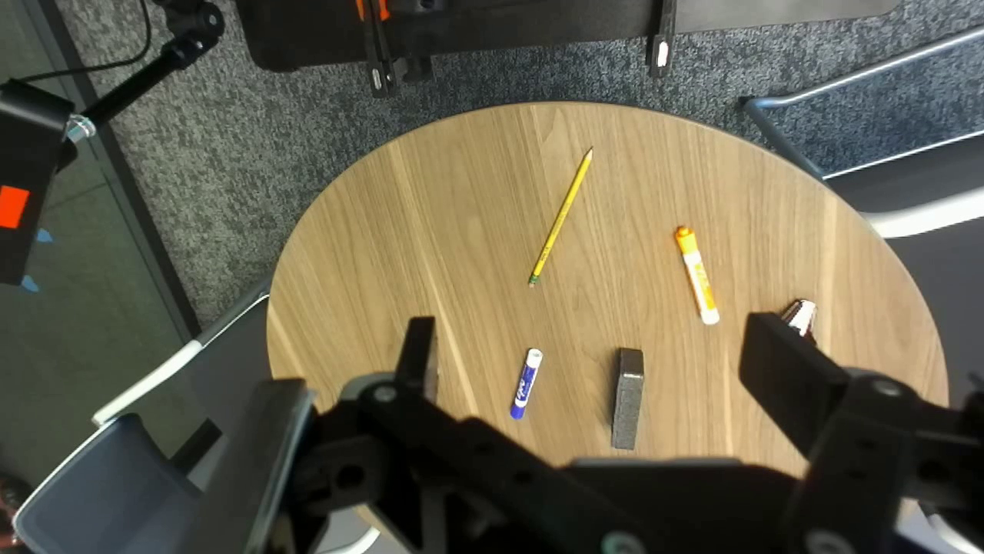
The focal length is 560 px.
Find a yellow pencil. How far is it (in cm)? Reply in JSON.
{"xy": [586, 162], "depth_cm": 61.4}
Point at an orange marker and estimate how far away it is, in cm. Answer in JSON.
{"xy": [685, 235], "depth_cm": 61.9}
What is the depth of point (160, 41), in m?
1.400
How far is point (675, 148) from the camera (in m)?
0.584
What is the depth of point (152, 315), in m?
1.736
